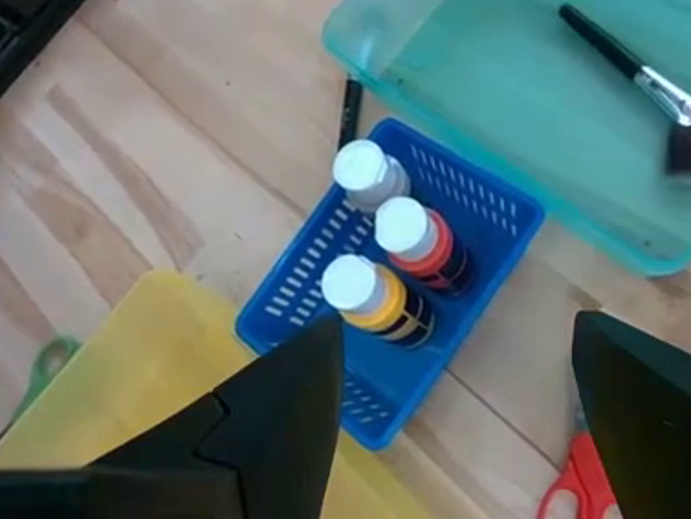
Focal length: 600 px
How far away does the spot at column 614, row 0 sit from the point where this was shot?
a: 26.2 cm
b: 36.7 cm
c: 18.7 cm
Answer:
b
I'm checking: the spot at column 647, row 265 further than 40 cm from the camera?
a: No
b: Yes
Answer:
a
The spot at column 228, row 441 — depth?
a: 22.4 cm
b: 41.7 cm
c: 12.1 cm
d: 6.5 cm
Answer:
d
